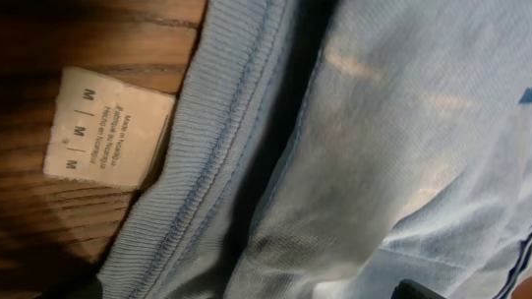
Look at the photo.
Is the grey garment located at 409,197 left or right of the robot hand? right
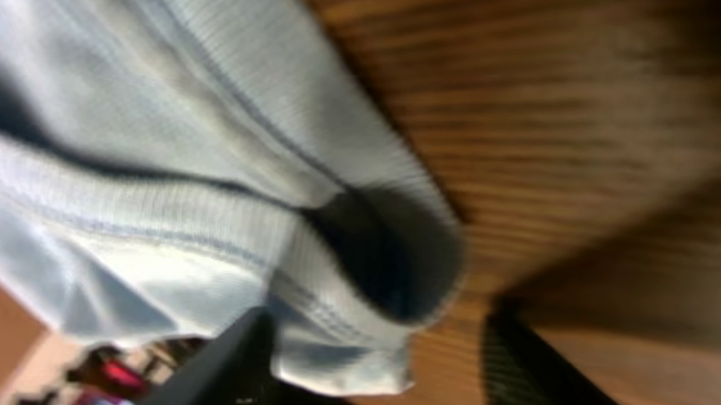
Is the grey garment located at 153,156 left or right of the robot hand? left
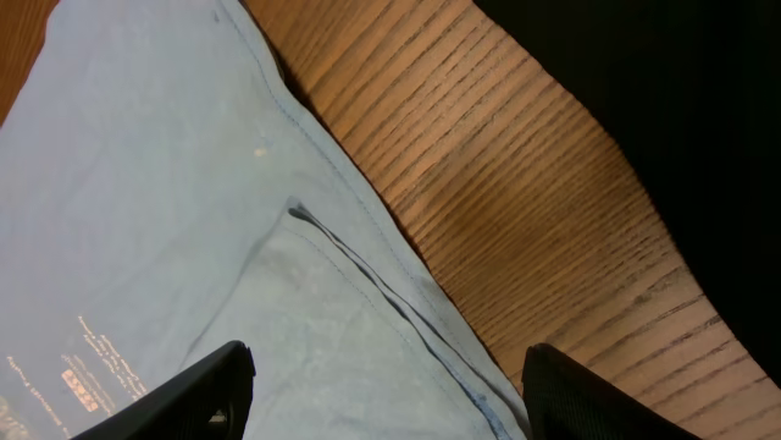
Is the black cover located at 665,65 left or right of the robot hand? right
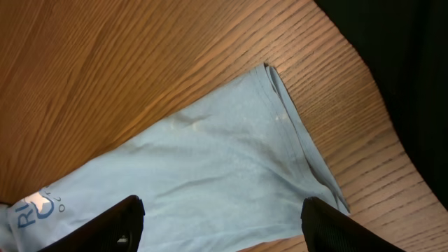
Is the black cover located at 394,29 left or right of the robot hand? right
